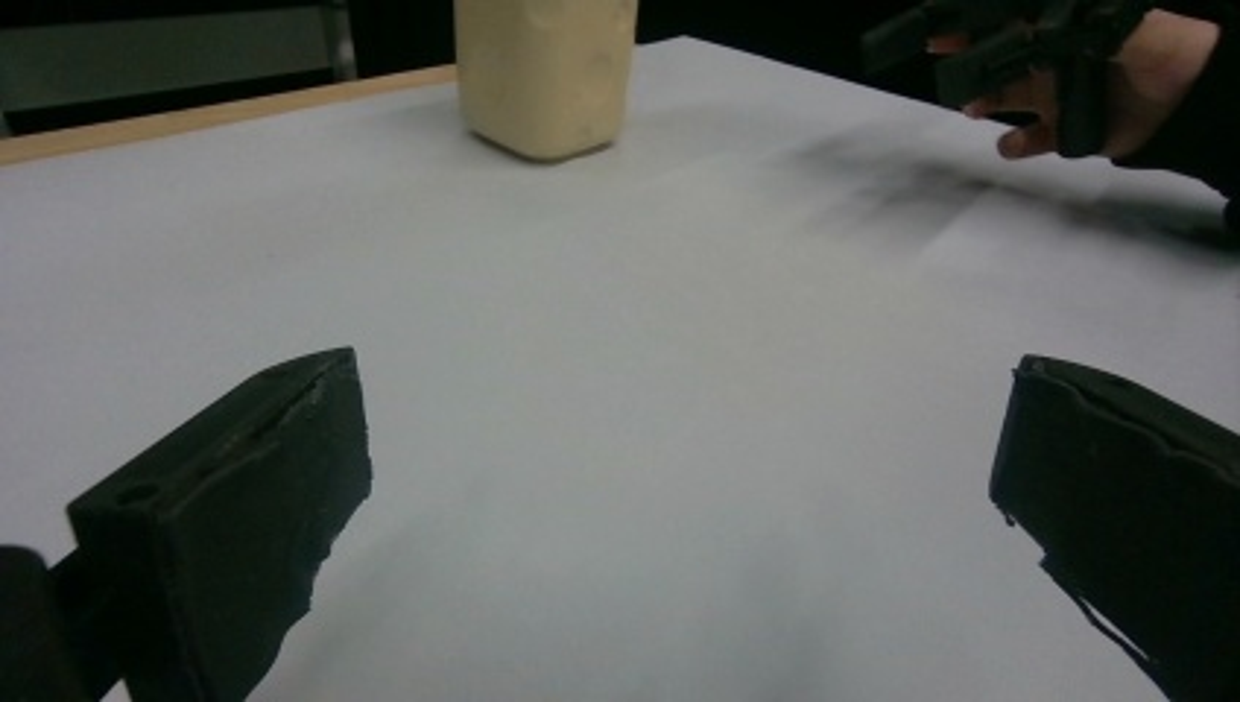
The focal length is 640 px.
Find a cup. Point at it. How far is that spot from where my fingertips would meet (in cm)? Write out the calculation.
Where the fingertips would meet: at (674, 393), depth ≈ 11.4 cm
Cup: at (545, 74), depth ≈ 33.8 cm
Ahead = object depth − fingertip depth = 33.8 − 11.4 = 22.4 cm
Right of the fingertips ≈ -5.0 cm
Down from the fingertips ≈ -15.5 cm
Distance = √(ahead² + right² + down²) = √(22.4² + (-5.0)² + (-15.5)²) = 27.7 cm
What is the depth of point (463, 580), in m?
0.162
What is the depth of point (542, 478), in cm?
19.1
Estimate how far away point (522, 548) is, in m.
0.171
